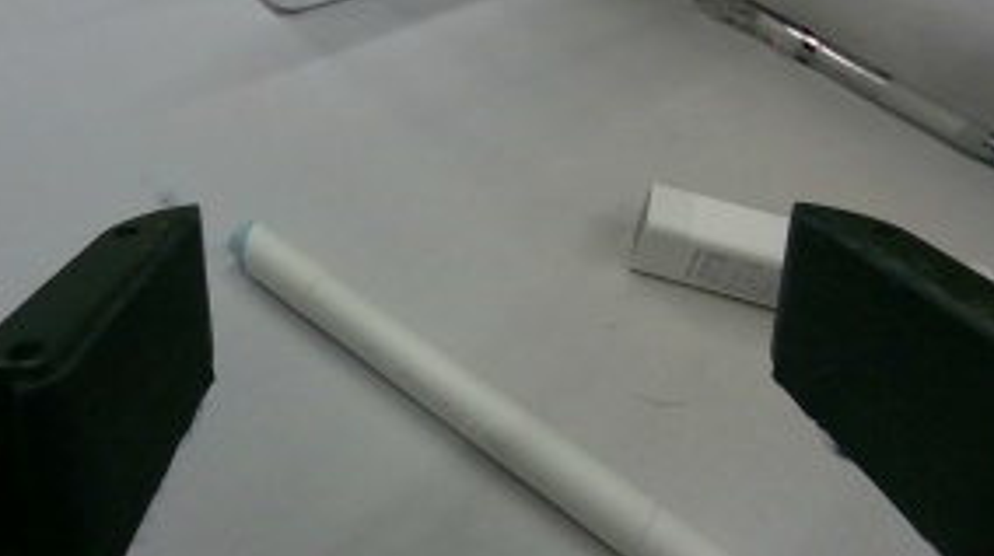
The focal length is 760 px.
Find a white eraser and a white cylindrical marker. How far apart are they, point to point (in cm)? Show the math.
White eraser: at (708, 243), depth ≈ 20.1 cm
White cylindrical marker: at (561, 470), depth ≈ 15.7 cm
Gap in the image plane ≈ 6.4 cm
Depth gap = 20.1 − 15.7 = 4.4 cm
Straight-line distance = √(gap in the image plane² + depth gap²) = √(6.4² + 4.4²) = 7.8 cm
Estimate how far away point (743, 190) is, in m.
0.248
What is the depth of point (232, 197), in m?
0.216
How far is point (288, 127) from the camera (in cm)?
24.2
